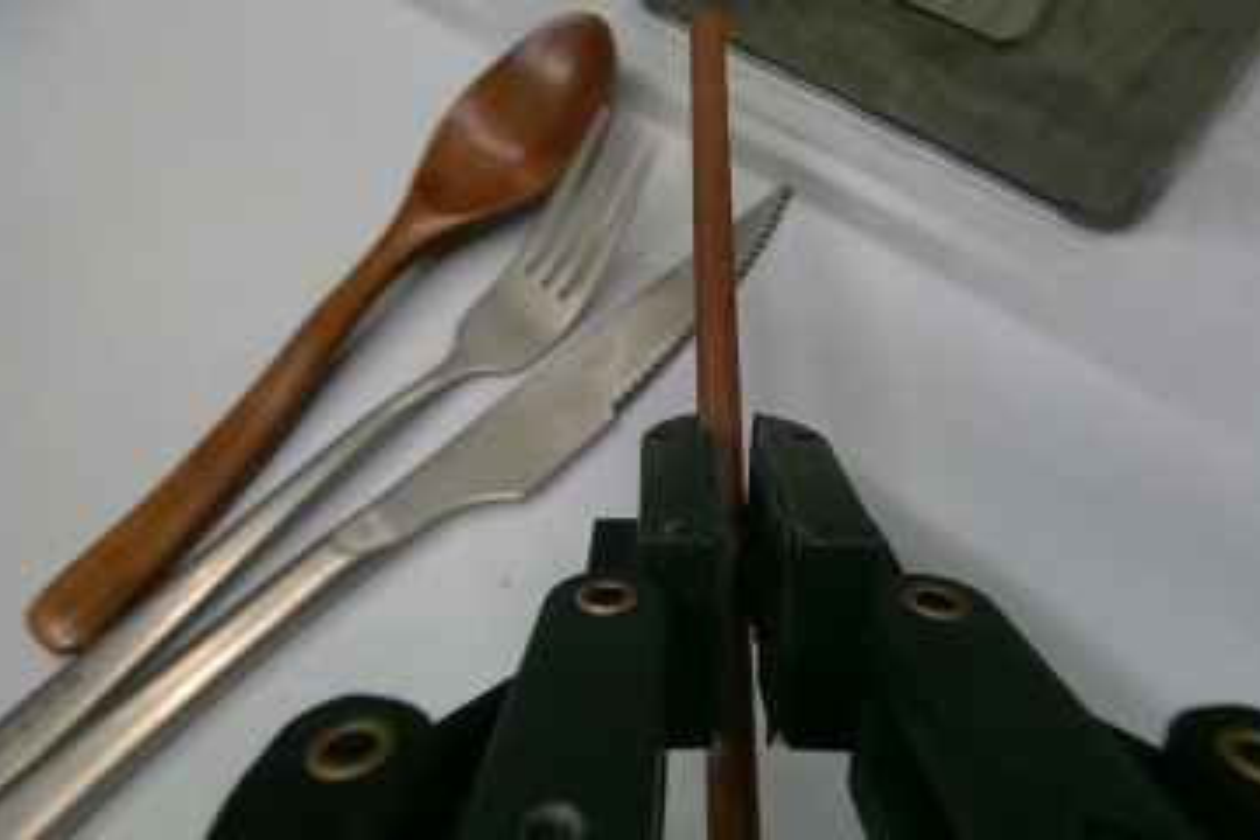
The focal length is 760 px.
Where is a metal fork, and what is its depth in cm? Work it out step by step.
Position in the image: (523, 313)
Endpoints: (72, 729), (654, 153)
Size in pixels = sqrt((654 - 72)**2 + (729 - 153)**2) = 819 px
Actual size ~ 17.0 cm
Distance from the camera = focal length * actual size / size in pixels = 760 * 17.0 / 819 = 15.8 cm
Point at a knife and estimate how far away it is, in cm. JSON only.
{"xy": [575, 393], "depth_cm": 16.0}
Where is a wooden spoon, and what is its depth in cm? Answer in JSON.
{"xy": [519, 117], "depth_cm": 18.4}
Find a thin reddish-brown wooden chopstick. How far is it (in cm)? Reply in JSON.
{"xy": [719, 407], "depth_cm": 10.1}
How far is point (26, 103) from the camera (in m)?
0.24
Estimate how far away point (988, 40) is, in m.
0.15
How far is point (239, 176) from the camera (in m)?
0.21
